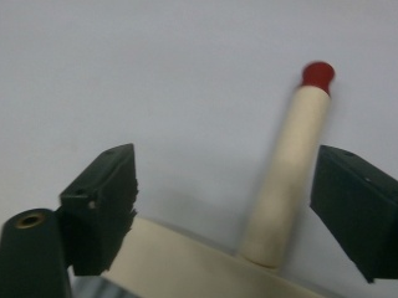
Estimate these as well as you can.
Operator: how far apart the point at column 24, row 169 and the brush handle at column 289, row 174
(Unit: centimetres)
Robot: About 17.1 centimetres, straight-line.
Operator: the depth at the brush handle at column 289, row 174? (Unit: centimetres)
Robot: Looks like 15.2 centimetres.
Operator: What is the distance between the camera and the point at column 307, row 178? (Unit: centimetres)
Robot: Its depth is about 15.8 centimetres.
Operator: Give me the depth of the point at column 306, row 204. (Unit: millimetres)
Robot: Around 150 millimetres.
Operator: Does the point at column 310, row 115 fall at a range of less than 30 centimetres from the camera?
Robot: yes
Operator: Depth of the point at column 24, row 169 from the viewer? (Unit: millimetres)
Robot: 181 millimetres.
